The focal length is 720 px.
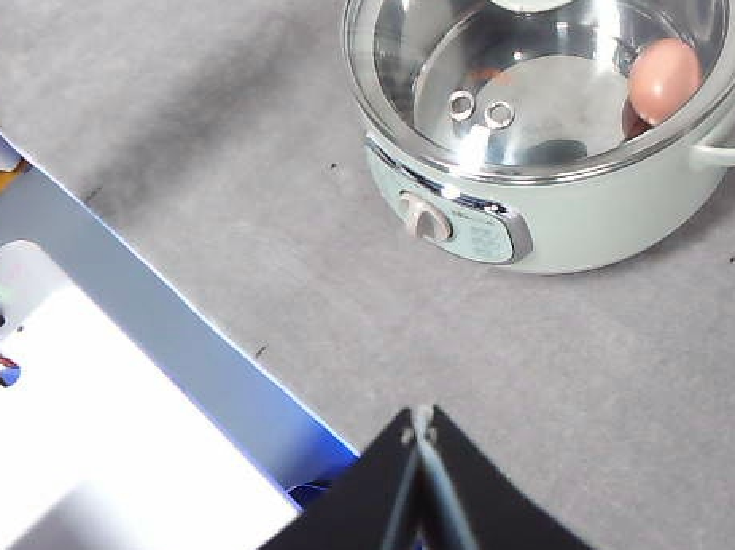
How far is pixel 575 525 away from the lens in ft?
1.373

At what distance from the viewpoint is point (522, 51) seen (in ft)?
1.709

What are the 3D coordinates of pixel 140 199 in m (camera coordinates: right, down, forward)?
(-0.185, -0.062, 0.607)

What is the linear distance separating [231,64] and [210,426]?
0.318m

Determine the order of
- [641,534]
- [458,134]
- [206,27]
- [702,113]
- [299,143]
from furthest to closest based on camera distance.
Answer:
[206,27] → [299,143] → [458,134] → [641,534] → [702,113]

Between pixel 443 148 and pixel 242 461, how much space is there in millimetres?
255

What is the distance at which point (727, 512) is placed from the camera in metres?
0.397

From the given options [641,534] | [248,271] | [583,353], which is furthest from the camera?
[248,271]

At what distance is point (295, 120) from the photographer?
1.965 feet

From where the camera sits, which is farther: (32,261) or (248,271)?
(32,261)

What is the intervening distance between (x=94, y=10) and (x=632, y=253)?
0.562 meters

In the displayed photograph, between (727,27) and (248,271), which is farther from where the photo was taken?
(248,271)

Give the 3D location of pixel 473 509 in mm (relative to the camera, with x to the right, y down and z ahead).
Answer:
(13, 30, 90)

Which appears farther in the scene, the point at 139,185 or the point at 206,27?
the point at 206,27

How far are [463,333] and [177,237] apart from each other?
246 millimetres

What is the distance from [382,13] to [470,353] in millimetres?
228

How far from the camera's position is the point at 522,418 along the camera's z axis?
452mm

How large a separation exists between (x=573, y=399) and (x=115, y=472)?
320 mm

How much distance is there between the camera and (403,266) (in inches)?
20.41

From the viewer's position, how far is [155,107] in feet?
2.112

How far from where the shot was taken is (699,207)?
473 millimetres

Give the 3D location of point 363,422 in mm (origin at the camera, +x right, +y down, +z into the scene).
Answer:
(-3, 99, 481)

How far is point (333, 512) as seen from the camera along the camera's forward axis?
3.54 inches
